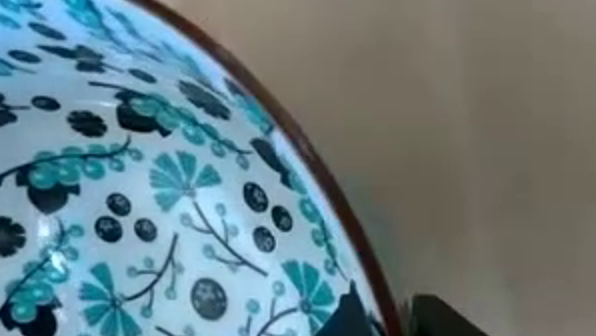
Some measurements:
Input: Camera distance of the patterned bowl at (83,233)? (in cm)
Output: Measured from the camera, the patterned bowl at (83,233) is 14.7 cm away.
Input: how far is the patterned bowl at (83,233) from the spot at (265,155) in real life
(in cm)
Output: The Euclidean distance from the spot at (265,155) to the patterned bowl at (83,233) measures 5.1 cm.
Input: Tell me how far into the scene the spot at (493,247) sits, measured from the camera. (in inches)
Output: From the viewpoint of this photo, the spot at (493,247) is 4.5 in away.
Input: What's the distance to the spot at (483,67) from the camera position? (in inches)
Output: The range from the camera to the spot at (483,67) is 4.4 in.
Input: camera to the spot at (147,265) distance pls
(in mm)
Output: The camera sees the spot at (147,265) at a depth of 144 mm.
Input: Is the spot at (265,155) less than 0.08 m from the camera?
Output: No.
